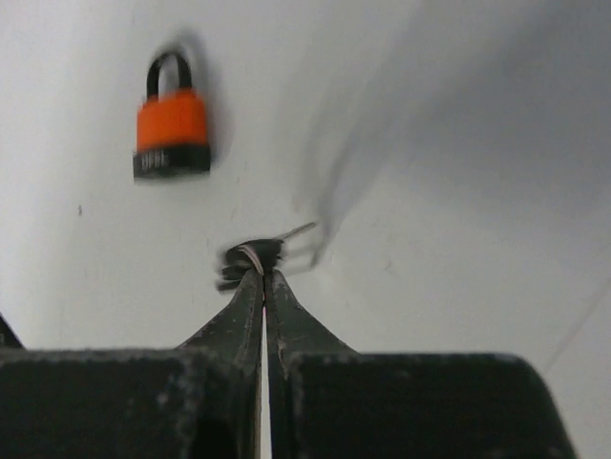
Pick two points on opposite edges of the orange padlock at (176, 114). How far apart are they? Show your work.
Real size ≈ 3.9 cm
Edges: (137, 114), (205, 114)
Apparent size = 205 - 137 = 68 px
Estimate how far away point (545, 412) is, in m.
0.03
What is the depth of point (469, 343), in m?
0.16
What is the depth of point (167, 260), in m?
0.25
